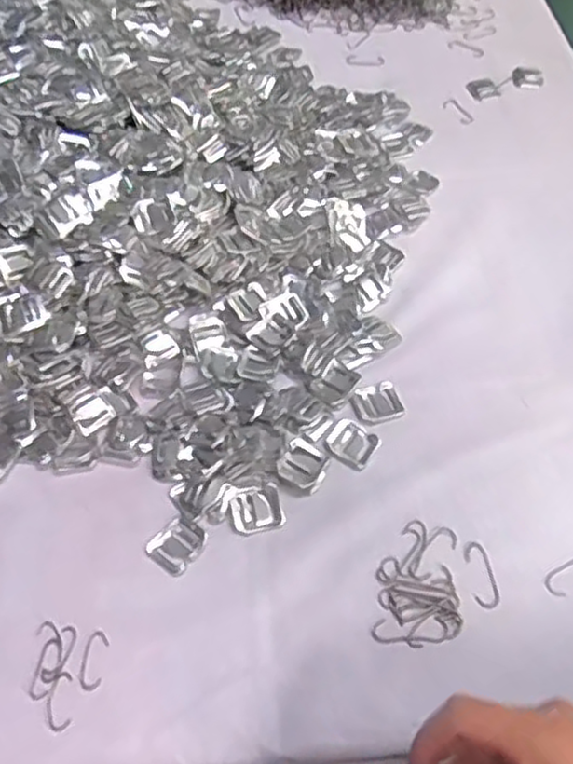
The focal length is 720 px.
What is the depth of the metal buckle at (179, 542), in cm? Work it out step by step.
Endpoints: (196, 522), (157, 565)
True span ≈ 3.9 cm
Apparent span = √((196 − 157)² + (565 − 522)²) = 58 px
Distance = focal length × true span ÷ apparent span = 720 × 3.9 ÷ 58 = 48.4 cm
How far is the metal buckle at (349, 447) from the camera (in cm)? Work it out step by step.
Endpoints: (330, 429), (371, 456)
True span ≈ 3.6 cm
Apparent span = √((371 − 330)² + (456 − 429)²) = 49 px
Distance = focal length × true span ÷ apparent span = 720 × 3.6 ÷ 49 = 52.9 cm
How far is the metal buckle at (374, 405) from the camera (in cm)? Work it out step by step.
Endpoints: (353, 411), (399, 395)
True span ≈ 3.6 cm
Apparent span = √((399 − 353)² + (411 − 395)²) = 49 px
Distance = focal length × true span ÷ apparent span = 720 × 3.6 ÷ 49 = 52.9 cm
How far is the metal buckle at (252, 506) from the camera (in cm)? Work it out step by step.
Endpoints: (227, 515), (280, 503)
True span ≈ 3.7 cm
Apparent span = √((280 − 227)² + (515 − 503)²) = 54 px
Distance = focal length × true span ÷ apparent span = 720 × 3.7 ÷ 54 = 49.3 cm
